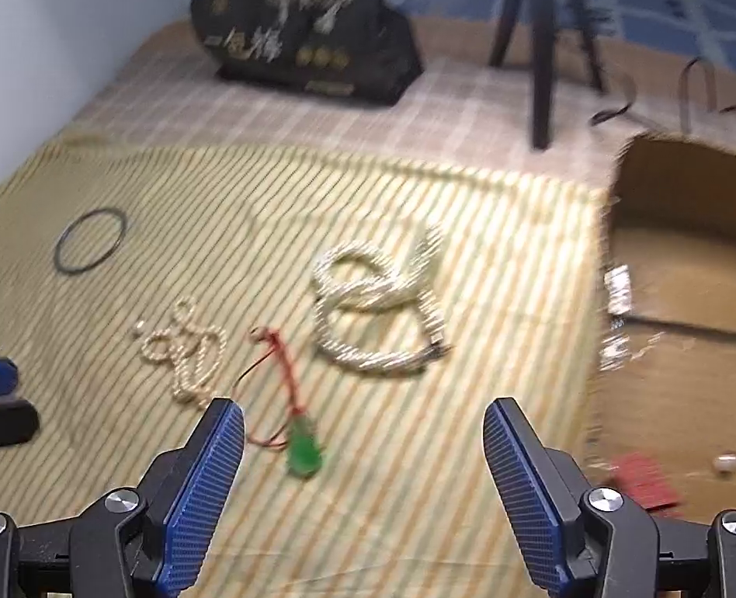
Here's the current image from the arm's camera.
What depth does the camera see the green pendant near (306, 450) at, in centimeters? It's 22 cm away.
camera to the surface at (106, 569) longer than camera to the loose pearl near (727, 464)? No
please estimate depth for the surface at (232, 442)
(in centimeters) 11 cm.
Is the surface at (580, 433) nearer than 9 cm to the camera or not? No
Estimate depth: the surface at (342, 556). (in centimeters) 19 cm.
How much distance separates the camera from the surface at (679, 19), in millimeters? It's about 477 mm away.
